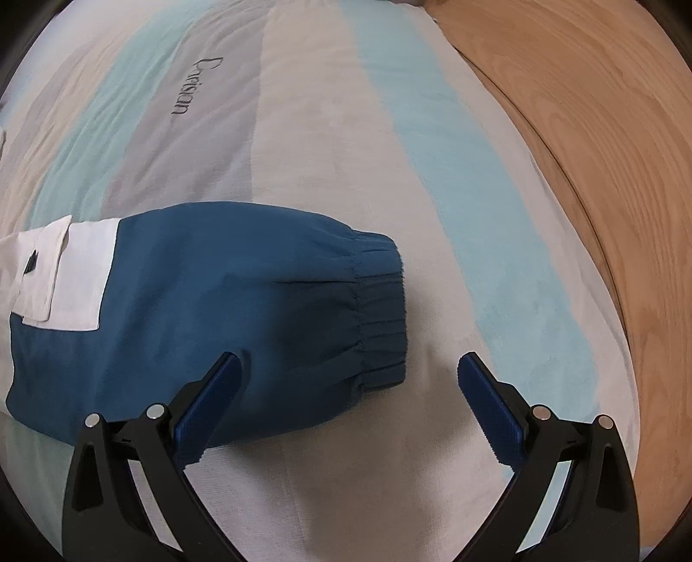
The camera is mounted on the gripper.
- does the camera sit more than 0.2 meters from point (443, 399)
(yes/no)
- no
